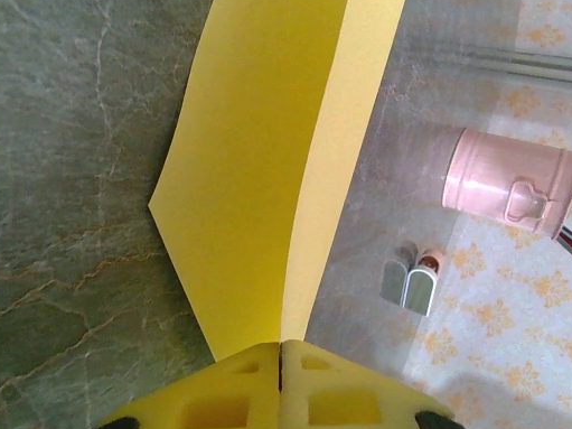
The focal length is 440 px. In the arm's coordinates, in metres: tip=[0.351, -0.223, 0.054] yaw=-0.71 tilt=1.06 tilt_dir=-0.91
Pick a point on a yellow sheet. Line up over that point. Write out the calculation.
Yellow sheet: pixel (288, 64)
Going straight down, the gripper lands at: (149, 293)
Offset right in the image ~ 0.043 m
Offset up in the image ~ 0.048 m
Image right, in the arm's axes = (cos(yaw), sin(yaw)) = (cos(-0.71), sin(-0.71)) = (0.758, -0.652)
Image up, in the arm's axes = (-sin(yaw), cos(yaw)) = (0.652, 0.758)
Move = offset right * image right + offset up * image up = 0.043 * (0.758, -0.652) + 0.048 * (0.652, 0.758) = (0.064, 0.008) m
Goal = tip + move = (0.351, -0.223) + (0.064, 0.008) = (0.415, -0.215) m
Length of the move = sqrt(0.064**2 + 0.008**2) = 0.064 m
Lined up to begin with (within 0.02 m)? 0.064 >= 0.02, so no
